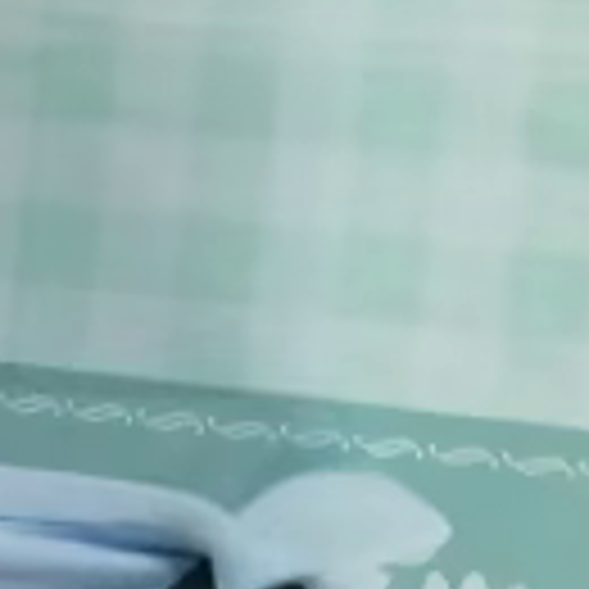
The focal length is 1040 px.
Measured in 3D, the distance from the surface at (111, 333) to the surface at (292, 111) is 14.3 cm.
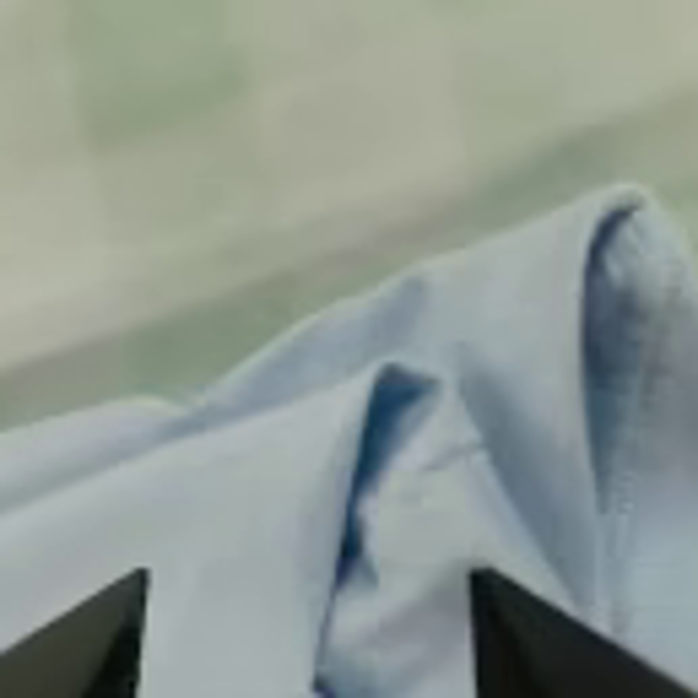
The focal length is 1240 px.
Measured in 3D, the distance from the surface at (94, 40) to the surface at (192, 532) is 10.6 cm.
